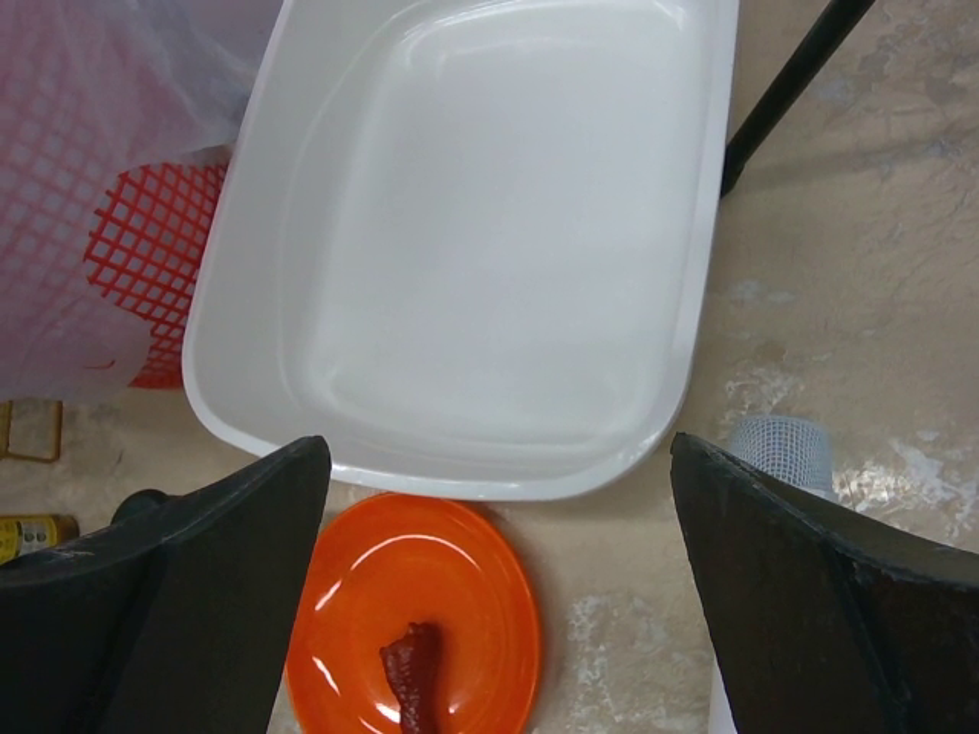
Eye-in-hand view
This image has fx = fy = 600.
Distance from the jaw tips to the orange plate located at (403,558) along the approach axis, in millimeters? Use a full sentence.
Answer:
Moving straight along its axis, the tool tip reaches the level of the orange plate located at (403,558) after 53 mm.
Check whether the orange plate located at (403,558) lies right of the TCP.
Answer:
No
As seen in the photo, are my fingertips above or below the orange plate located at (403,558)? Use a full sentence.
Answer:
The fingertips appear above the orange plate located at (403,558) in the photo.
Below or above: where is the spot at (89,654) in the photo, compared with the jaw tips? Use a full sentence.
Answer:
The spot at (89,654) appears below the jaw tips in the photo.
